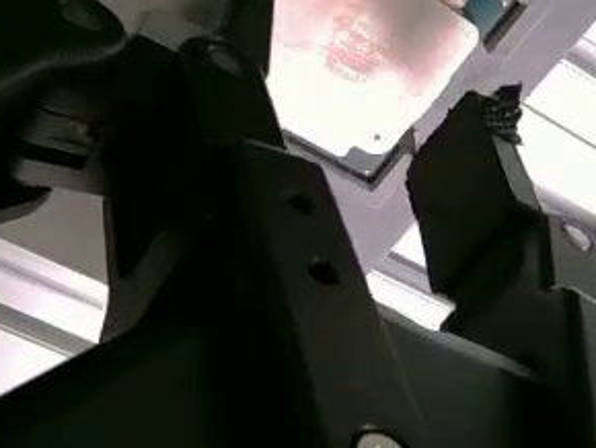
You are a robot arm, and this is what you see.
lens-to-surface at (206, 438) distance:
7 cm.
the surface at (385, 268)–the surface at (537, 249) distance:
12 cm.
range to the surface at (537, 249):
12 cm.
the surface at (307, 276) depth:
8 cm.
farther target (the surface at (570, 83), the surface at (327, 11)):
The surface at (570, 83).
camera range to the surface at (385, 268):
24 cm.
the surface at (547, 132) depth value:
21 cm.
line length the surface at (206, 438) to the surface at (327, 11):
11 cm.
